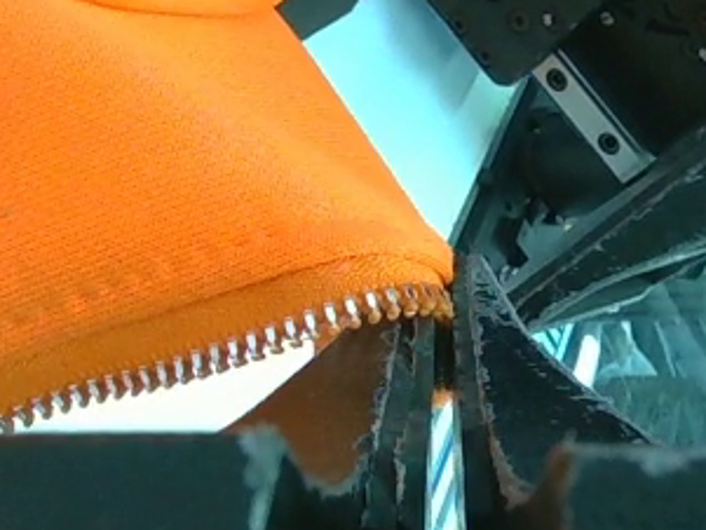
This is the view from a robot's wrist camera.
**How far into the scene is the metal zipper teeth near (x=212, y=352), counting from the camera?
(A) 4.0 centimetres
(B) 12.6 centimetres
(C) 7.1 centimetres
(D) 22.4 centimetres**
(B)

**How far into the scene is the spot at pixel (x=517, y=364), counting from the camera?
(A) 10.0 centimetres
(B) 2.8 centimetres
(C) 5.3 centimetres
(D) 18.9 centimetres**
(A)

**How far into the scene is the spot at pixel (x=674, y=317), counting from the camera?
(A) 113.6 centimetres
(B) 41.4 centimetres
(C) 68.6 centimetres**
(C)

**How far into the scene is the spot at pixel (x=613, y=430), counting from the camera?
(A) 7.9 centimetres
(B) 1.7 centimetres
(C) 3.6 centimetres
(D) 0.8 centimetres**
(A)

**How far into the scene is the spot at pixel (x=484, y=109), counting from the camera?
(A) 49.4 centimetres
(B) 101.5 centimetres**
(A)

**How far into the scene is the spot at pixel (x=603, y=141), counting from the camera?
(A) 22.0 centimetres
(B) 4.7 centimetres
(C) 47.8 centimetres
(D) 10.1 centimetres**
(A)

